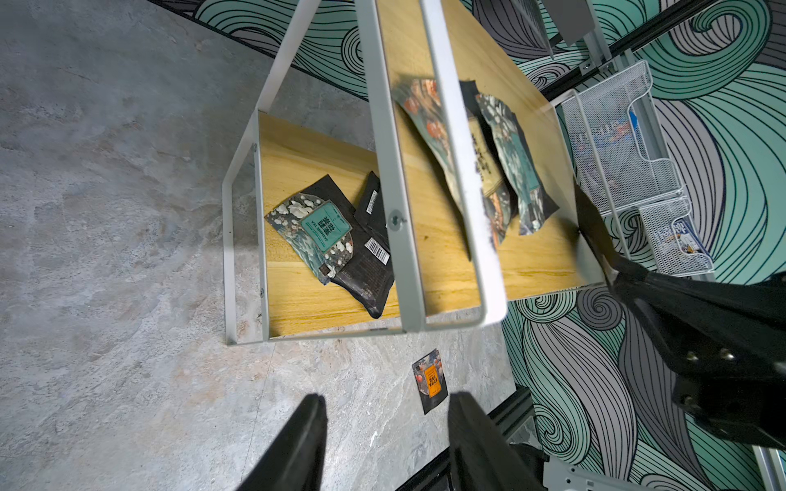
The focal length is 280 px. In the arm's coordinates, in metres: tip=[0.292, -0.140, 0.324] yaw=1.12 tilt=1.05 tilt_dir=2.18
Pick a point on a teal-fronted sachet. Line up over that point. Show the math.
Teal-fronted sachet: at (320, 232)
Where the gripper would land: (212, 381)
Error right in the image: about 0.035 m
Error up in the image: about 0.126 m
Image right, in the arm's axes = (cos(yaw), sin(yaw)) = (cos(1.12), sin(1.12)) = (0.436, 0.900)
Image up, in the arm's axes = (-sin(yaw), cos(yaw)) = (-0.900, 0.436)
Move = error right * image right + error up * image up = 0.035 * (0.436, 0.900) + 0.126 * (-0.900, 0.436) = (-0.098, 0.086) m
Target = tip + move = (0.292, -0.140) + (-0.098, 0.086) = (0.194, -0.054) m
Distance to move = sqrt((-0.098)^2 + 0.086^2) = 0.130 m
Already lined up (within 0.02 m)? 0.130 >= 0.02, so no
